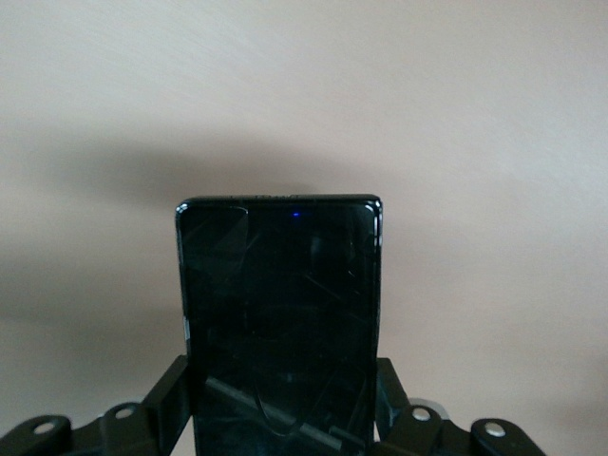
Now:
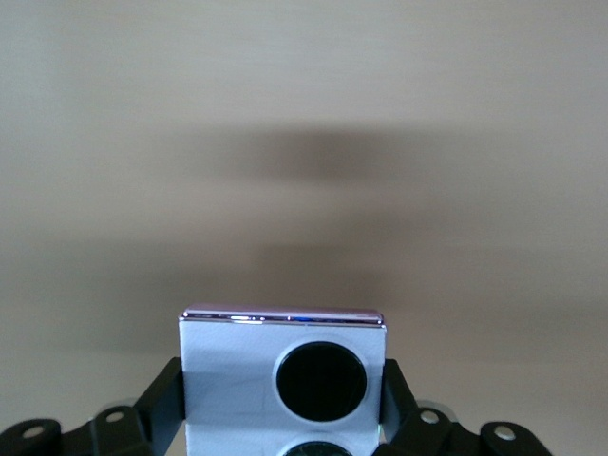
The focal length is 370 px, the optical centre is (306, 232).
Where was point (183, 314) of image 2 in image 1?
moved
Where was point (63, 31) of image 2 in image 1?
out of view
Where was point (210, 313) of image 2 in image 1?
moved
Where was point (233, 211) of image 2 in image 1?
out of view
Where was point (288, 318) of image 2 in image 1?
moved
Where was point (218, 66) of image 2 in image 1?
out of view
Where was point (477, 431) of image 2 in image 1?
on the gripper
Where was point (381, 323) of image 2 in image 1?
moved
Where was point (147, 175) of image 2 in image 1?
out of view
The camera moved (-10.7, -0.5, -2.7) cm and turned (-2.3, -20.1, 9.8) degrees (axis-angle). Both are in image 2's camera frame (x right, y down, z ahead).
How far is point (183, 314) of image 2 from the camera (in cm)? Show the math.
Match in image 1: it moved, so can't triangulate
Depth ≈ 13.5 cm
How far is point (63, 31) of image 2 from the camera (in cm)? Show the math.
Match in image 1: out of view, so can't triangulate
Depth ≈ 20.3 cm
